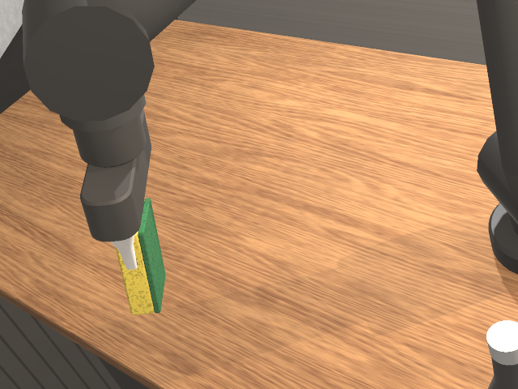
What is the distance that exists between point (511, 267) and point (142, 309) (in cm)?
43.5

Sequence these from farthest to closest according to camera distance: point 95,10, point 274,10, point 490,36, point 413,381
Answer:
point 274,10 > point 413,381 > point 490,36 > point 95,10

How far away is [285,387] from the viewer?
93.7cm

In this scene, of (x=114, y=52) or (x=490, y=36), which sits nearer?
(x=114, y=52)

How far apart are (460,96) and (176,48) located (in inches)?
25.85

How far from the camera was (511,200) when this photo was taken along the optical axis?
882 millimetres

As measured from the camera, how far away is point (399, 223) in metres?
1.075

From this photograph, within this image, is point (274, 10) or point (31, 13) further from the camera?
point (274, 10)

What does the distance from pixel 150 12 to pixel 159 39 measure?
3.579 ft

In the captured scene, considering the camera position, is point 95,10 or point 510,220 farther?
point 510,220

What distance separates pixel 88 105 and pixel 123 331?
0.512 m

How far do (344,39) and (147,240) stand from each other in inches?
38.26

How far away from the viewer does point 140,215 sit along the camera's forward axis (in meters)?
0.730

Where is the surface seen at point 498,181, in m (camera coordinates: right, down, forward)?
(0.269, -0.014, 0.903)

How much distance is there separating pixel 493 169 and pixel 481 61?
23.57 inches

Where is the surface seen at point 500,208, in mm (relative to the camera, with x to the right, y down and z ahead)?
(297, 17, 987)

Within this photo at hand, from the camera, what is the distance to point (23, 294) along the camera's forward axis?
48.08 inches

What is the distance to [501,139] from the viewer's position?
0.861 m

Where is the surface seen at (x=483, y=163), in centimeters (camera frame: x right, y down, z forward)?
(26.0, -3.6, 93.0)

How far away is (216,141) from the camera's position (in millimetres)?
1357

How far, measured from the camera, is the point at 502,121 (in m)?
0.837

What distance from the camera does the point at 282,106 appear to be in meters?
1.370

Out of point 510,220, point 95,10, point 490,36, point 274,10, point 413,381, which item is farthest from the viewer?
point 274,10
